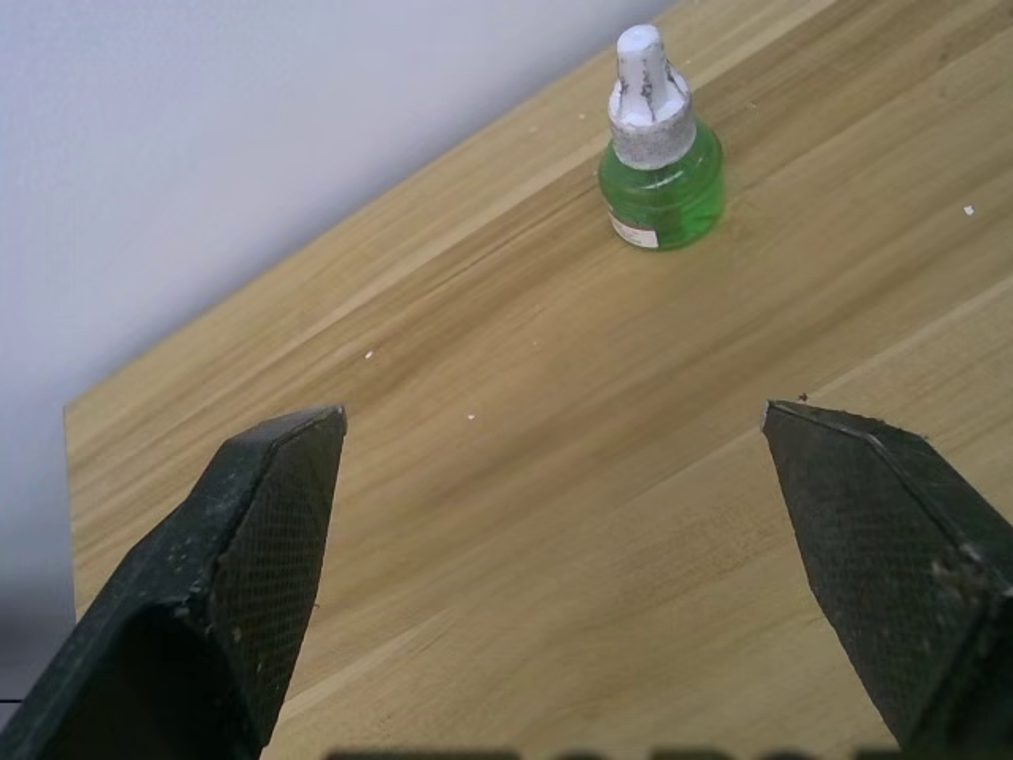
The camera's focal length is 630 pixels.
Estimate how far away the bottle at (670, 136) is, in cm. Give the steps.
Real size ≈ 3.5 cm
Edges: (613, 136), (716, 136)
Size in the image = 716 - 613 = 103 px
Distance = focal length * real size / size in the image = 630 * 3.5 / 103 = 21.4 cm
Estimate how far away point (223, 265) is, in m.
0.319
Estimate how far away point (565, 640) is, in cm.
20.0
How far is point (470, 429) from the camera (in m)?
0.247
